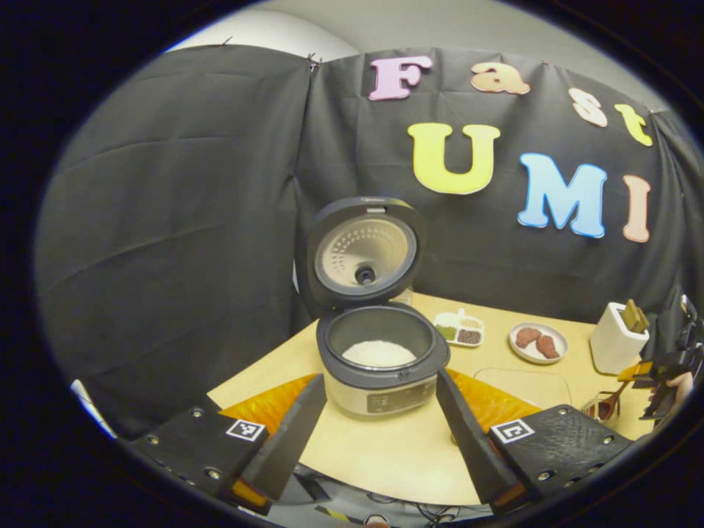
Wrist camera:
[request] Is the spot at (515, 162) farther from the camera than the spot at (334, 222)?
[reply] Yes.
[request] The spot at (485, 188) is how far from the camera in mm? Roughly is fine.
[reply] About 687 mm.
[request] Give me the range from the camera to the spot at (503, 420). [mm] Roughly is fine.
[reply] About 61 mm.
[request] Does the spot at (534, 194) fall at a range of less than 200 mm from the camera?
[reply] No.
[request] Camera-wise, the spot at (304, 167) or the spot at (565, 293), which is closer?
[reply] The spot at (565, 293).
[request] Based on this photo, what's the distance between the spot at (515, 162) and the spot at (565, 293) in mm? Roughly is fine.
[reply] About 612 mm.
